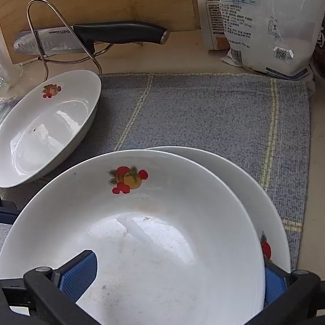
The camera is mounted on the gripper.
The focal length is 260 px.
Operator: How far off is point (249, 248) from whoever took this picture? Report lengths in m. Tell me briefly.
Robot: The depth is 0.114 metres.
Operator: Please tell me the depth of point (305, 232) as seen from the camera. Report lengths in m. Tell me briefly.
Robot: Looks like 0.162 metres.
Operator: From the camera, how far is point (275, 10)? Report lengths in m. Tell me briefly.
Robot: Roughly 0.198 metres.
Operator: Quick check: how far is point (275, 10) from point (251, 113)? Report lengths in m. Tell me briefly.
Robot: Just about 0.102 metres.
Operator: Point (305, 232) to point (249, 248), how far? Report lengths in m. Tell me briefly.
Robot: 0.076 metres
